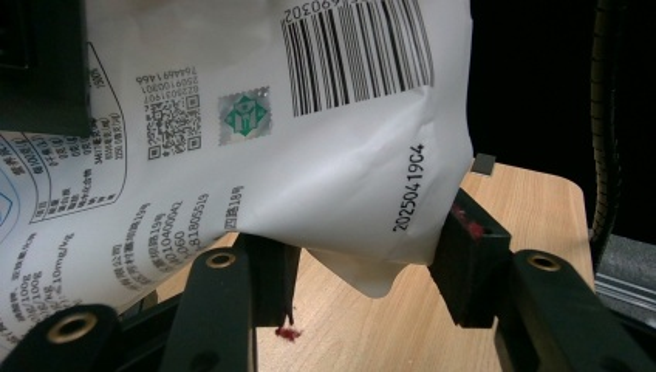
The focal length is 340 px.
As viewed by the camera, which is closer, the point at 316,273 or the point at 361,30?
the point at 361,30

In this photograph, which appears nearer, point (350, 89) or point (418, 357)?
point (350, 89)

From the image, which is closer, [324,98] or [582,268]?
[324,98]

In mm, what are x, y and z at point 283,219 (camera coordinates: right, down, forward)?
(-8, 6, 64)

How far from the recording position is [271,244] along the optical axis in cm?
7.2

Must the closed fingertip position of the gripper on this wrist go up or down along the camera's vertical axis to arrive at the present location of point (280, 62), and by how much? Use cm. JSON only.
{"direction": "up", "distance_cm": 3.3}

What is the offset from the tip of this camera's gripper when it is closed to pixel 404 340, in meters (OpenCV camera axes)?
(0.035, 0.084, 0.084)

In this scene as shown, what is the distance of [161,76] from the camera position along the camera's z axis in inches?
2.96

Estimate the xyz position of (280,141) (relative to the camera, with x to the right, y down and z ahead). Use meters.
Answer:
(-0.010, -0.009, 0.071)

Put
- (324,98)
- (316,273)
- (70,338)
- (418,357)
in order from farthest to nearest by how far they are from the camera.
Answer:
(316,273) → (418,357) → (324,98) → (70,338)

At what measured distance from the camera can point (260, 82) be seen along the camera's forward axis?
7.4 cm

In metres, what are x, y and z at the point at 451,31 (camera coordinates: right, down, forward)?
(0.024, -0.030, 0.064)

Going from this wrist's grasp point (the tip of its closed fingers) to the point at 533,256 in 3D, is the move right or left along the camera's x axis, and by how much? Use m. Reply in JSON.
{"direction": "right", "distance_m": 0.032}

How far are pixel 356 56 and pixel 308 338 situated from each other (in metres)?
0.176

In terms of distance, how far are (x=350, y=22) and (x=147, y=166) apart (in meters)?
0.055

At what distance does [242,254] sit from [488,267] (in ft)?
0.166

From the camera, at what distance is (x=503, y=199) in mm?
315

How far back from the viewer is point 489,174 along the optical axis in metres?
0.350

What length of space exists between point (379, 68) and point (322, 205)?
0.029m

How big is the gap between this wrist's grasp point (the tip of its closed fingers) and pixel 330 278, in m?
0.138

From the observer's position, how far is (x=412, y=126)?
6.5 centimetres

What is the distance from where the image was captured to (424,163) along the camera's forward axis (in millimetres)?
67

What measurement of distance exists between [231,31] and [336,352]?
176mm

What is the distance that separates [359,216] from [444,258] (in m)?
0.028

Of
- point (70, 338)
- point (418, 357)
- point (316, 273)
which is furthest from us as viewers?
point (316, 273)

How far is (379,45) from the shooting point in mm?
66

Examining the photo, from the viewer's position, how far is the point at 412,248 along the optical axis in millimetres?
78
